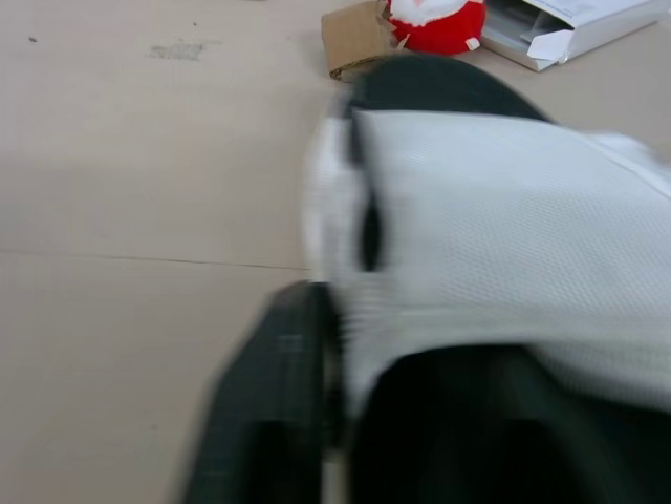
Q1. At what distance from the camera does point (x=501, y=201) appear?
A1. It's 8 cm away.

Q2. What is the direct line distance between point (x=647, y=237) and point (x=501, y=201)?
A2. Approximately 3 cm.

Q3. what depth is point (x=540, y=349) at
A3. It's 7 cm away.

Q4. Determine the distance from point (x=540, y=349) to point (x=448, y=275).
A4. Around 2 cm, point to point.

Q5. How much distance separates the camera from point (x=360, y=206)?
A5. Maybe 9 cm.

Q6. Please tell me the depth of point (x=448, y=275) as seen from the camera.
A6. I'd say 7 cm.

